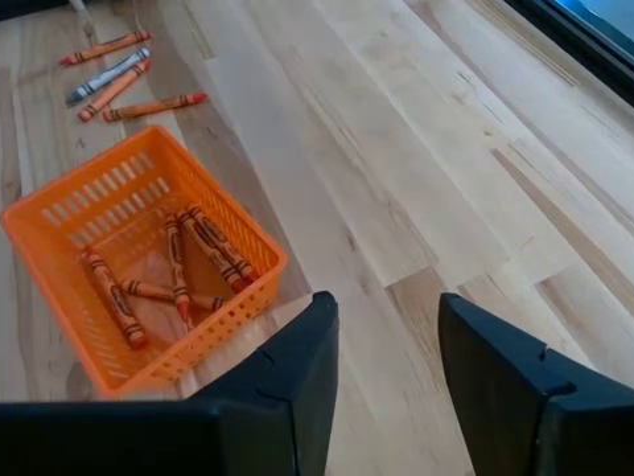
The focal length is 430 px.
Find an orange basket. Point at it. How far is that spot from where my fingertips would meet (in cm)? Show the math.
Where the fingertips would meet: at (395, 310), depth ~ 10.9 cm
Orange basket: at (98, 209), depth ~ 29.7 cm
Ahead = object depth - fingertip depth = 29.7 - 10.9 = 18.8 cm
Right of the fingertips ~ -18.9 cm
Down from the fingertips ~ -3.8 cm
Straight-line distance = sqrt(ahead**2 + right**2 + down**2) = sqrt(18.8**2 + (-18.9)**2 + (-3.8)**2) = 26.9 cm
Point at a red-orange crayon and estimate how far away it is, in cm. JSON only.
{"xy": [122, 83], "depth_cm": 40.2}
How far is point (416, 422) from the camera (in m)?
0.246
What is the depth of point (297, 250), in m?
0.307
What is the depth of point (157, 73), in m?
0.412
